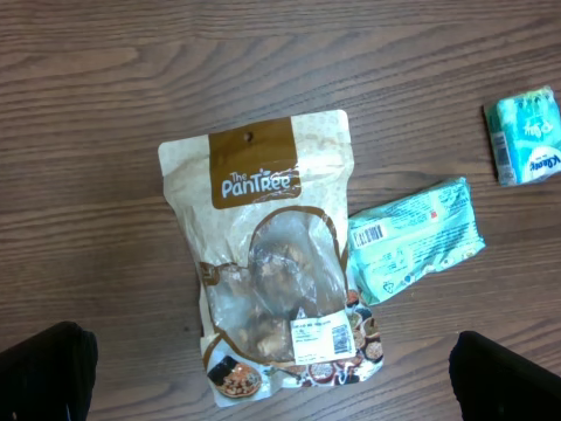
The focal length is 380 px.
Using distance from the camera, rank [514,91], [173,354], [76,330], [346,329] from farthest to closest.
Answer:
[514,91]
[173,354]
[346,329]
[76,330]

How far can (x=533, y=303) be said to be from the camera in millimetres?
369

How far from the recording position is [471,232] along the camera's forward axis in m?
0.314

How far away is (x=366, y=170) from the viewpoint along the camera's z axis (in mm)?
337

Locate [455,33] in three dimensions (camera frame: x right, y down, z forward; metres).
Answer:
(0.155, -0.158, 0.340)

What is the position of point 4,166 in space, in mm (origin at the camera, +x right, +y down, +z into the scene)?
(-223, -35, 298)

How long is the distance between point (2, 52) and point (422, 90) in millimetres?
349

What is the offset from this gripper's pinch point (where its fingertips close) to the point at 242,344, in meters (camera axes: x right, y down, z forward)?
(-0.028, 0.075, 0.214)

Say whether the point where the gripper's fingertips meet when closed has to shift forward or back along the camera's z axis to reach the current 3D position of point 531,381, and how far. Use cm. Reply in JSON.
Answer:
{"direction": "back", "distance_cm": 2.6}

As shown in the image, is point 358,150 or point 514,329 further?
point 514,329

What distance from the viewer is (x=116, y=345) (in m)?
0.319

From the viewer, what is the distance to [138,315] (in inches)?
12.58

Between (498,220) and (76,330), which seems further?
(498,220)

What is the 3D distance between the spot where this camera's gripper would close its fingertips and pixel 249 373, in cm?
23.5

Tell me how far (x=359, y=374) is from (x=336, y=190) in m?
0.153

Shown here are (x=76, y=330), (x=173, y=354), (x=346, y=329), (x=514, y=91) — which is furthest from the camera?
(x=514, y=91)

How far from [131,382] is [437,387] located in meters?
0.282

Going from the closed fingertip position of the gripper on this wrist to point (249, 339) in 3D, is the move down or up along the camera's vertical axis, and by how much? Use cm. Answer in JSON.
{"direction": "down", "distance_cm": 7.1}

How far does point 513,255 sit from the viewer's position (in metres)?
0.362

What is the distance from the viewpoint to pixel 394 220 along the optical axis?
0.321 metres

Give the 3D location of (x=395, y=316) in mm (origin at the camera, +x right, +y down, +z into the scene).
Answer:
(106, 97, 351)

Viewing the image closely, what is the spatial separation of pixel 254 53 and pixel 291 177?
114 millimetres

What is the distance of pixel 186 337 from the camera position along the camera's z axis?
326 mm

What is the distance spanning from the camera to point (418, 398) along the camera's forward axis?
1.182ft

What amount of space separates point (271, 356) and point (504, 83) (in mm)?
318

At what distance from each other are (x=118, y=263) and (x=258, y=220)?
127mm
